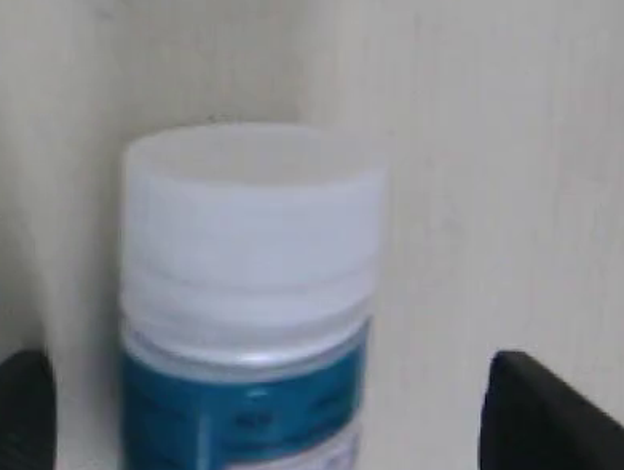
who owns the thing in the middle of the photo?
i can't tell who owns it from a photo.

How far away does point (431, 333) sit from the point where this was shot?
Around 150 mm

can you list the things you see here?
a capped bottle, a pale surface and two dark gripper fingers.

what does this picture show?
it's a blurry close-up of a bottle with a white cap and a blue and white label against a pale surface, with dark gripper fingers at the lower edges.

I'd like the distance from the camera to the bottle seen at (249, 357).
Around 99 mm

